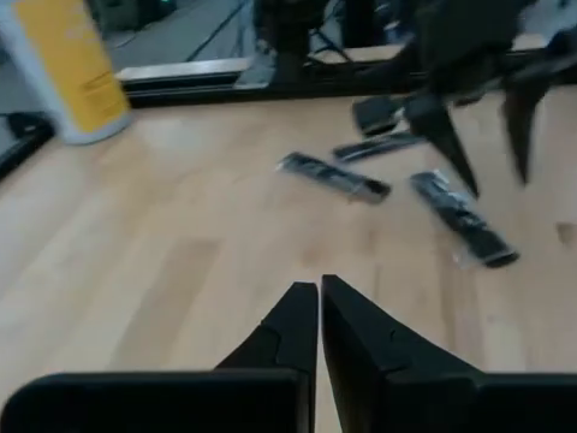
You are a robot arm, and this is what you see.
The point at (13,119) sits 595mm from the camera.
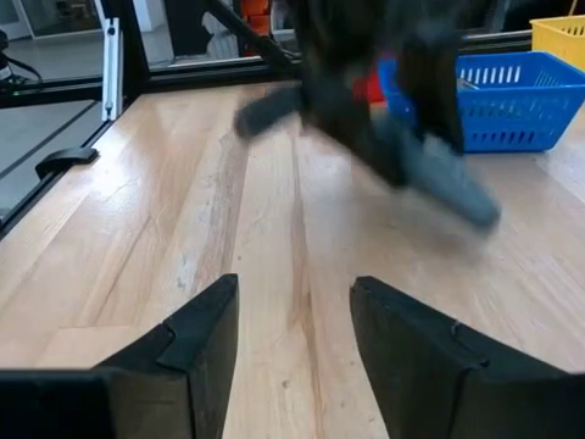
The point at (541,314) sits 205mm from the camera.
